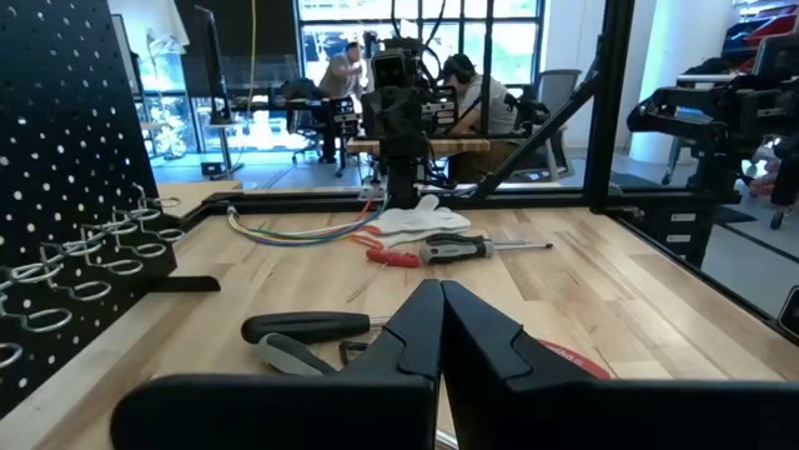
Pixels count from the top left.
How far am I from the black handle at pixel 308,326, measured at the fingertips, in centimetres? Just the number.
30
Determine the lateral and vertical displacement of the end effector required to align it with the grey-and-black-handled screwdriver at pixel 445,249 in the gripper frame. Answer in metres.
0.04 right; 0.15 down
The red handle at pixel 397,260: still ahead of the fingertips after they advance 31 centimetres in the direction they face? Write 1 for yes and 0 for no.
1
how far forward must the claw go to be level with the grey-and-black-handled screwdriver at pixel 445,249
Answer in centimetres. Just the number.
41
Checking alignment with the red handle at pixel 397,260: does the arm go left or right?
left
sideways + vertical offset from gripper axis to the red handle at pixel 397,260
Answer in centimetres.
2 left; 16 down
